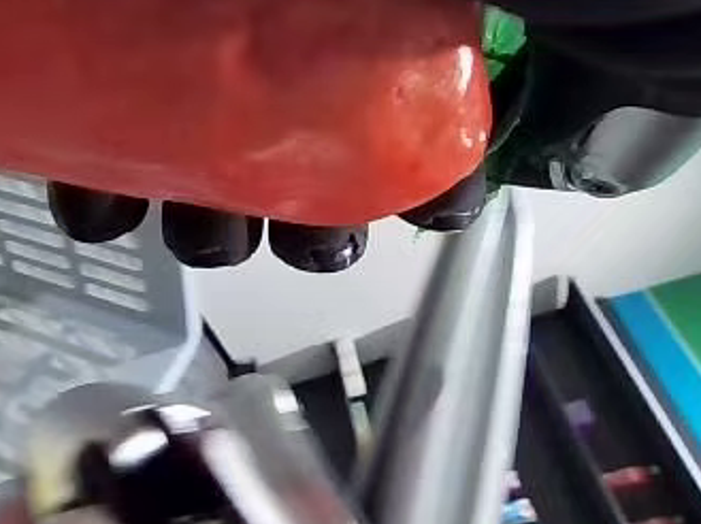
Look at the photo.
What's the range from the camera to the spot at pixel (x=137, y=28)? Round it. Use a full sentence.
The spot at pixel (x=137, y=28) is at a depth of 7 centimeters.
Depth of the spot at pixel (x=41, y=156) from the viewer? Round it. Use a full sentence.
In camera coordinates, the spot at pixel (x=41, y=156) has a depth of 8 centimeters.
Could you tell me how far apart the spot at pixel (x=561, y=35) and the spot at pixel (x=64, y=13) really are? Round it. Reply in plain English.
Straight-line distance, the spot at pixel (x=561, y=35) to the spot at pixel (x=64, y=13): 6 centimeters.
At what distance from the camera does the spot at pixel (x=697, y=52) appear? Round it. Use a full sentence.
From where the picture was taken, the spot at pixel (x=697, y=52) is about 7 centimeters away.
